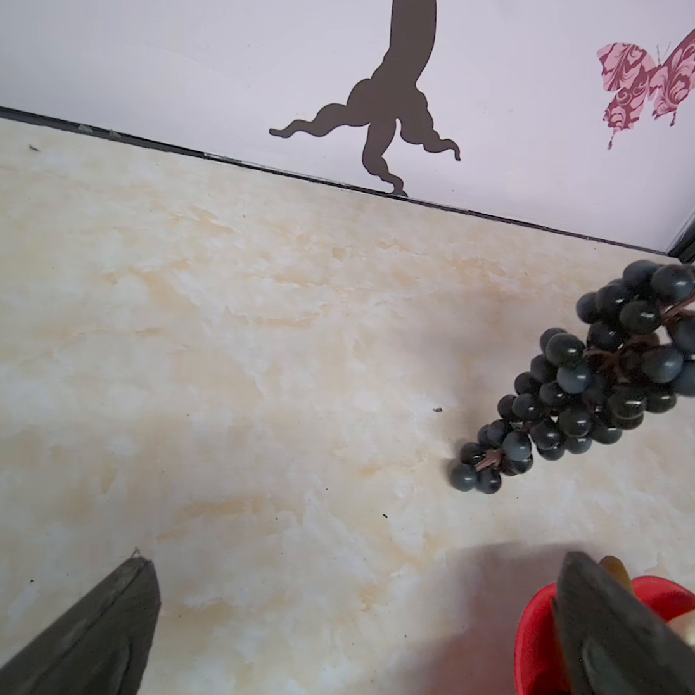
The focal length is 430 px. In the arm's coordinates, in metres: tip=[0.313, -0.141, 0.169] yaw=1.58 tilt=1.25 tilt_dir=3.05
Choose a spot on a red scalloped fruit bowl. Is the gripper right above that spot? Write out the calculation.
Red scalloped fruit bowl: pixel (541, 680)
Going straight down, the gripper lands at: (251, 688)
Error right in the image ≈ 0.147 m
Error up in the image ≈ 0.006 m
Image right, in the arm's axes = (cos(yaw), sin(yaw)) = (cos(1.58), sin(1.58)) = (-0.009, 1.000)
Image up, in the arm's axes = (-sin(yaw), cos(yaw)) = (-1.000, -0.009)
Move = error right · image right + error up · image up = 0.147 · (-0.009, 1.000) + 0.006 · (-1.000, -0.009) = (-0.007, 0.147) m
Target = tip + move = (0.313, -0.141) + (-0.007, 0.147) = (0.306, 0.006) m
Length of the move = √((-0.007)² + 0.147²) = 0.147 m
Lined up (within 0.02 m)? 0.147 ≥ 0.02, so no
